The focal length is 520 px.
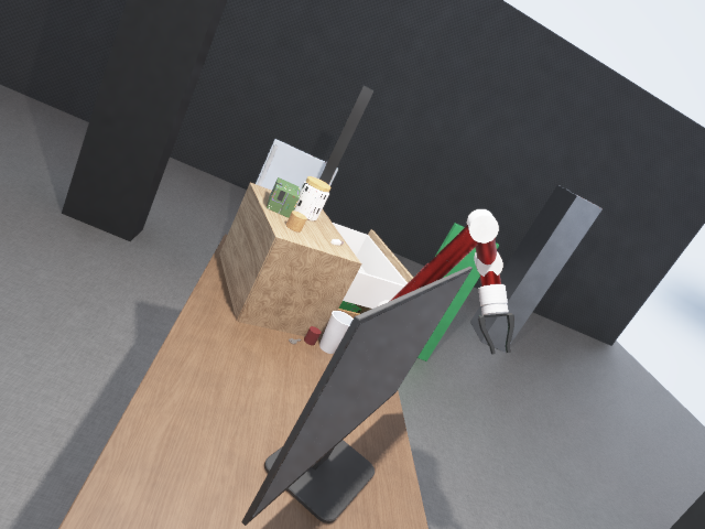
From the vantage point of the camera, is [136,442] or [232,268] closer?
[136,442]

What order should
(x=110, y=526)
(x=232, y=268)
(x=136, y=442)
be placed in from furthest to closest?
1. (x=232, y=268)
2. (x=136, y=442)
3. (x=110, y=526)

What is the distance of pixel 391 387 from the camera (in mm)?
1167

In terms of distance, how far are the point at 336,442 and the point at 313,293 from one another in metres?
0.52

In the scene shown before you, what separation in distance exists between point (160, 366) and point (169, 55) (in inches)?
80.93

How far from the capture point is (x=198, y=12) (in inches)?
100.45

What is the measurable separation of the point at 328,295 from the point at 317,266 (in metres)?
0.11

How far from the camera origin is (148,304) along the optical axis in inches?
98.70

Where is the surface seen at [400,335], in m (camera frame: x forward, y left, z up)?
(0.905, -0.084, -0.124)

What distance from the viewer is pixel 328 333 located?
1.45 m

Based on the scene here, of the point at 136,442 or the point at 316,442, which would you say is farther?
the point at 136,442

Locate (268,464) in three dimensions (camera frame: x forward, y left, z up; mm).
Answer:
(972, 158, -376)

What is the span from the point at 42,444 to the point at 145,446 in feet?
3.13

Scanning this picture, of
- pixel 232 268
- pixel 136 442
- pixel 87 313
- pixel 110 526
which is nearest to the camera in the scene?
pixel 110 526

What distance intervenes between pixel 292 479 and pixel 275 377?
42.4 cm

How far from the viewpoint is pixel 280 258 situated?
1337 mm

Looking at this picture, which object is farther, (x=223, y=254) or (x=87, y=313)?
(x=87, y=313)

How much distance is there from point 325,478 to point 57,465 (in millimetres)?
1014

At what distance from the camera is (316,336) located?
1452 mm

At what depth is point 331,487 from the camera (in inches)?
39.18

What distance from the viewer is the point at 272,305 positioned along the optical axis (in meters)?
1.40

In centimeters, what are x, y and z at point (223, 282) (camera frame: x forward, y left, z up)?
(154.5, 38.7, -5.4)

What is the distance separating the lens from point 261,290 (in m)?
1.36
